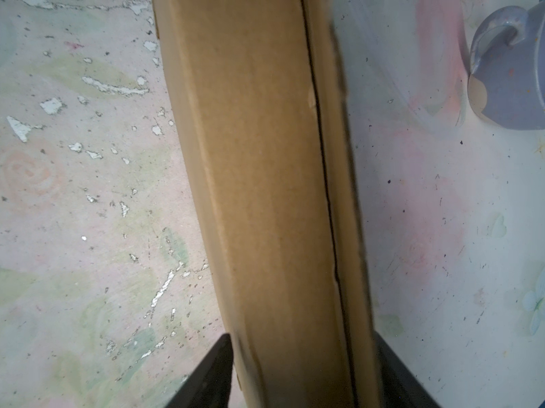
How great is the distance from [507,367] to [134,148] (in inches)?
24.17

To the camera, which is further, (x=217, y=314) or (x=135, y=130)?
(x=217, y=314)

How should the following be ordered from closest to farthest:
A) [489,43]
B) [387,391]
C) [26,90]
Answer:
[387,391], [26,90], [489,43]

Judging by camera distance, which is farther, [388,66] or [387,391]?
[388,66]

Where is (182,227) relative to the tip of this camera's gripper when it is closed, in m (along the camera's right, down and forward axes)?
(-0.085, -0.035, 0.114)

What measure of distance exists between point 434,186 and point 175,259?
0.300 meters

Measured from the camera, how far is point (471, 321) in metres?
0.310

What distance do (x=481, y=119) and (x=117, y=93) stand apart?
0.401 meters

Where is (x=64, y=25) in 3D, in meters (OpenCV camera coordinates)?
(-0.140, -0.114, 0.179)

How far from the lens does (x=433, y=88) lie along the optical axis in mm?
257

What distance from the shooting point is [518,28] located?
191 mm

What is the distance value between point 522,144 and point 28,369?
593 millimetres

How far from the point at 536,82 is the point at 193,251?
0.345 m

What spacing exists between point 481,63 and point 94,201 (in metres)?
0.400

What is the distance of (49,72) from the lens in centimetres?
17.9

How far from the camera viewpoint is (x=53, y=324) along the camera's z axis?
0.190 metres

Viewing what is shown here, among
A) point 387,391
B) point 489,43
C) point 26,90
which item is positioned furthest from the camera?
point 489,43

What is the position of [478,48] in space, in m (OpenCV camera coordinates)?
(0.223, -0.158, 0.234)

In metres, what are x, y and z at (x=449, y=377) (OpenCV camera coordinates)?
(0.265, 0.244, 0.309)

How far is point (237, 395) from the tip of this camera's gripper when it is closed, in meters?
0.193

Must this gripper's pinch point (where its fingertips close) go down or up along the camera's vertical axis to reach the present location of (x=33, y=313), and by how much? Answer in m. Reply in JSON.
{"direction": "down", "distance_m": 0.022}

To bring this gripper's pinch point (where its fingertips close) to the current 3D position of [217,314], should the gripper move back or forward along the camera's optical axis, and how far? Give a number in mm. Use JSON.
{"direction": "forward", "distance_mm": 127}

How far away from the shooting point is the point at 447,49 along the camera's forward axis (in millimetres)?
257

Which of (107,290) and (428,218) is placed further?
(428,218)

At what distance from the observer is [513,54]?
0.675 feet

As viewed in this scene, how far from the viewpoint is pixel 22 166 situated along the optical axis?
0.588 feet

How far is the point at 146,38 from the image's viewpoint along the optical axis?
7.48 inches
